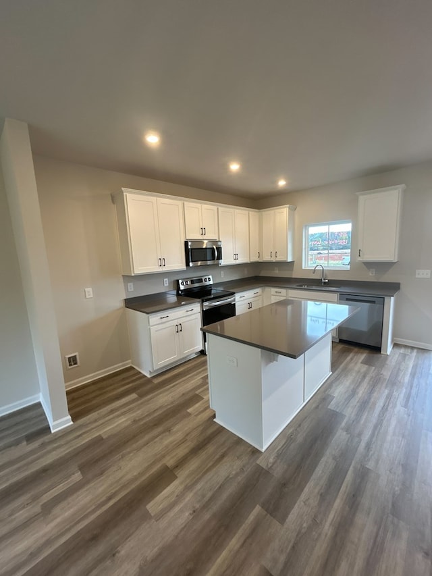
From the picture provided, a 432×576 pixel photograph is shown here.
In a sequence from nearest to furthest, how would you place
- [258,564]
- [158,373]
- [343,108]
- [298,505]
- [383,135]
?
[258,564] → [298,505] → [343,108] → [383,135] → [158,373]

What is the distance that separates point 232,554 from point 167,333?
2.22 meters

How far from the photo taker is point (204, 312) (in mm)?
3641

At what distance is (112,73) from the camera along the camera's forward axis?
1.49m

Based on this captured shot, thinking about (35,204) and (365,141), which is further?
(365,141)

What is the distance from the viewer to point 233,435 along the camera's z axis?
211 cm

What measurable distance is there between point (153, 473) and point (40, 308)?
66.7 inches

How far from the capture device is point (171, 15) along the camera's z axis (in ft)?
3.77

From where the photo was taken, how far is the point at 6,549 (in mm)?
1362

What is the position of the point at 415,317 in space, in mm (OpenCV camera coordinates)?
(3130, 455, 3641)

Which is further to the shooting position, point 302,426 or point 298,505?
point 302,426

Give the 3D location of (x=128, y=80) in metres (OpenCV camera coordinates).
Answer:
(-0.58, -1.39, 1.55)

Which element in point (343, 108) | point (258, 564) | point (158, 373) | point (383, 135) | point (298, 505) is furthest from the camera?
point (158, 373)

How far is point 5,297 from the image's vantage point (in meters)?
2.50

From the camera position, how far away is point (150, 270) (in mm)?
3287

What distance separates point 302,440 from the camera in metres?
2.02

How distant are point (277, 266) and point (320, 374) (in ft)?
9.71

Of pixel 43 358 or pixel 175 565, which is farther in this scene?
pixel 43 358

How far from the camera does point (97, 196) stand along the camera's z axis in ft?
10.1

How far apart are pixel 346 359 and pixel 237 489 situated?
2.51 metres

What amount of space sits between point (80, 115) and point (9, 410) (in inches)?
123

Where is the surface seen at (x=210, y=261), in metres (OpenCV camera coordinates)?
(-0.10, -0.46, 4.04)

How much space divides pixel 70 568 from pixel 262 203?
18.9 ft
